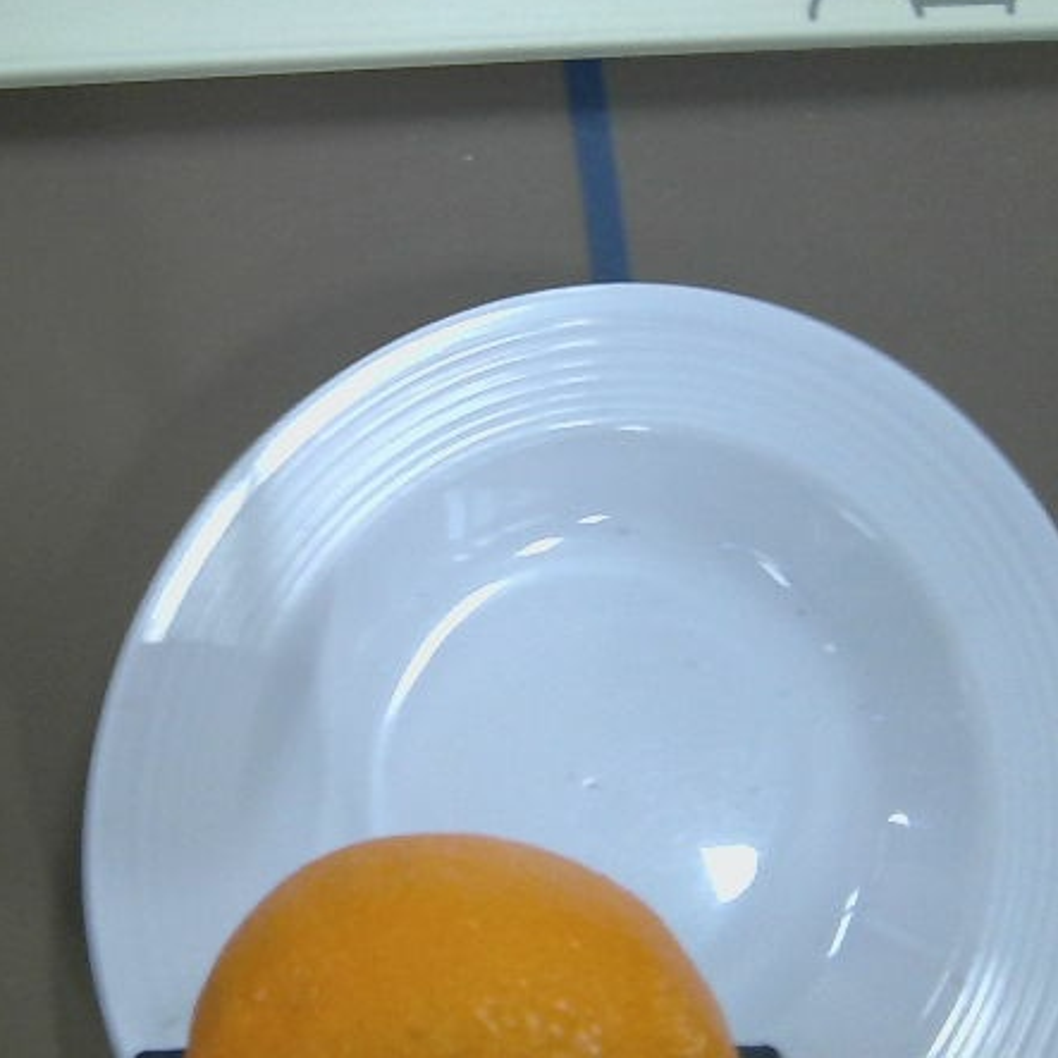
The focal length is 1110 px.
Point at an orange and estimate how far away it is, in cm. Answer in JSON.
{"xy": [407, 944], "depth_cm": 14.6}
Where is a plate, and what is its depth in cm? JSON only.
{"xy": [646, 581], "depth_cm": 26.0}
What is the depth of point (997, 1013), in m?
0.239
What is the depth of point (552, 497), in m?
0.248
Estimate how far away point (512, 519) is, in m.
0.248
